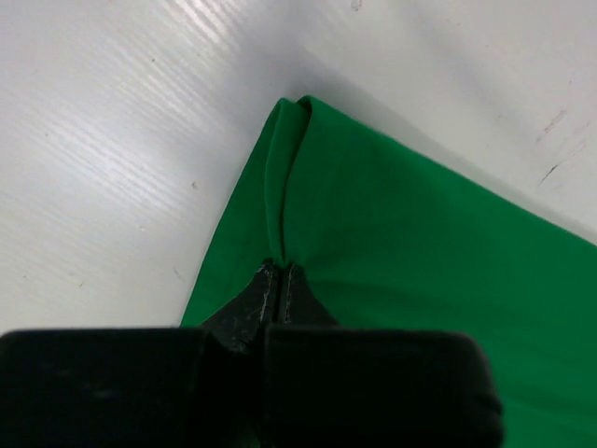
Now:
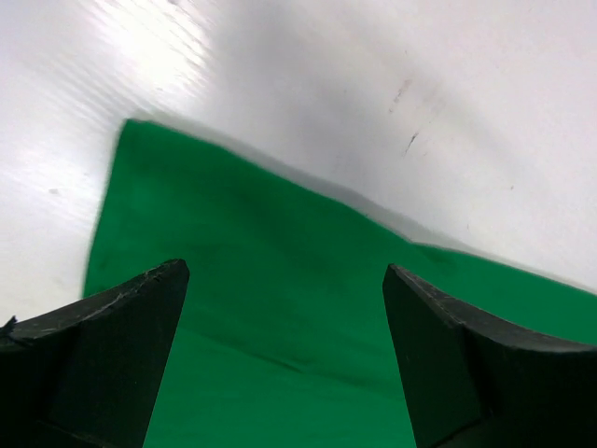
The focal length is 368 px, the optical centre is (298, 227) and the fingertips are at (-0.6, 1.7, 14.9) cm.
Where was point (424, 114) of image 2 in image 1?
[571, 146]
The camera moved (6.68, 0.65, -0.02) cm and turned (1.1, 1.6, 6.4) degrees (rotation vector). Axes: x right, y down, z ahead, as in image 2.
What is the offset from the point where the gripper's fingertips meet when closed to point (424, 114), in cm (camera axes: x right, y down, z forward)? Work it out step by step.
Match in image 1: (571, 146)
Lens distortion: small
With the camera's turn undone = (571, 146) rotated by (-1.1, -1.6, -6.4) degrees = (544, 126)
Disparity in x = 544 - 424 = 120 px
Pixels from centre = 544 - 298 = 246 px
Depth = (focal length × move right - pixels from centre × move ahead) / disparity = (368 × 6.68 - 246 × (-0.02)) / 120 = (2458.24 - (-4.92)) / 120 = 2463.16 / 120 = 20.5 cm
Right of the camera = (x - centre x) × depth / focal length = (424 - 298) × 20.5 / 368 = 7.0 cm
Down from the camera = (y - centre y) × depth / focal length = (114 - 227) × 20.5 / 368 = -6.3 cm
From the fingertips = (right, down, depth) - fingertips = (7.0, -6.3, 20.5) - (-0.6, 1.7, 14.9) = (7.6, -8.0, 5.6) cm
If I closed now, would that point be between the fingertips? no
